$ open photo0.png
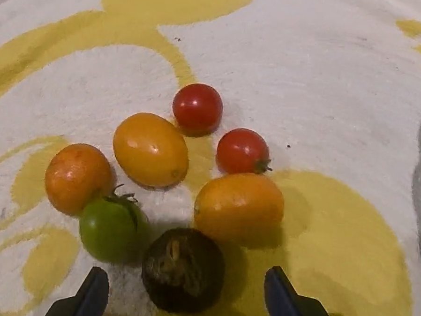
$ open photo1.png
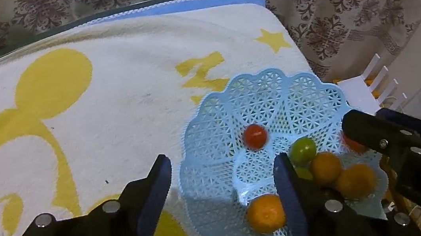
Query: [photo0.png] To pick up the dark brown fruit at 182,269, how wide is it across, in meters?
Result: 0.038 metres
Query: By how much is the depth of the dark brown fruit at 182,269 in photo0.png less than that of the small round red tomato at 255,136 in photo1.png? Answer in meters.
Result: 0.135 metres
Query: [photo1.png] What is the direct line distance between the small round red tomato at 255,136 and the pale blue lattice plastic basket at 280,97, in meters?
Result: 0.055 metres
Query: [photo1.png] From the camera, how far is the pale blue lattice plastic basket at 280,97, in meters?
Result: 0.276 metres
